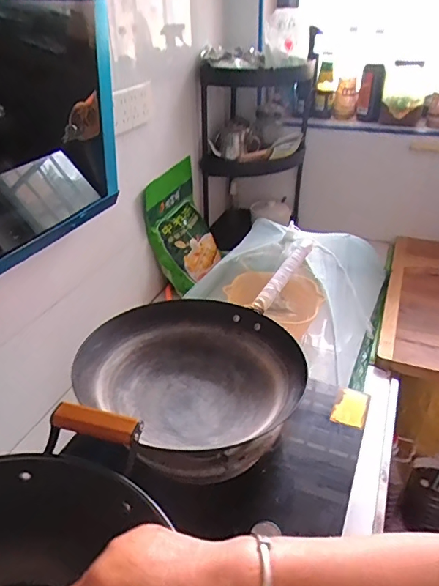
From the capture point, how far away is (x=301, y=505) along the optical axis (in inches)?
23.79

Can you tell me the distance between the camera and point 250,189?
1426 millimetres

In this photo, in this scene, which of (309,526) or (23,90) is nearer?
(309,526)

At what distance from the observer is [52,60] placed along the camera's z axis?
4.917 feet

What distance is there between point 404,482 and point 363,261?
0.637 metres

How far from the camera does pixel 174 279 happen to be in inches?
45.56

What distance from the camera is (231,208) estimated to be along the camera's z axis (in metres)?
1.481

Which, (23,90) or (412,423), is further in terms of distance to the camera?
(23,90)

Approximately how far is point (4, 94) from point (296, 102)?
103.4 cm

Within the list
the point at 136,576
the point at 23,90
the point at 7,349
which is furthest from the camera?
the point at 23,90

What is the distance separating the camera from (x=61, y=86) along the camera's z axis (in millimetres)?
1547

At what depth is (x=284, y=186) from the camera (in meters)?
1.388

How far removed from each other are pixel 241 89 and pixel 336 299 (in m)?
0.659

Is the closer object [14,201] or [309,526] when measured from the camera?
[309,526]

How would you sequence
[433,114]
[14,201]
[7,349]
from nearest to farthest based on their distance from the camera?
[7,349]
[433,114]
[14,201]

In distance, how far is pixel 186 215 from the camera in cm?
119.9

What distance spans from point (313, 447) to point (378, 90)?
3.538ft

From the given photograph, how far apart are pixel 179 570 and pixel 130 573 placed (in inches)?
1.19

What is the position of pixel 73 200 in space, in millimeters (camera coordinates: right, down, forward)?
(-615, -390, 1930)

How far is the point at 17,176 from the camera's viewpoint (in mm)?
2455

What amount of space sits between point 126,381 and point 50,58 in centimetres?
127.5

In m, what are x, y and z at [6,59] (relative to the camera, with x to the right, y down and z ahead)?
(-0.710, -0.776, 1.526)

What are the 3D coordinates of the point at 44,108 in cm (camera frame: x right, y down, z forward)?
(-62.1, -65.2, 162.5)
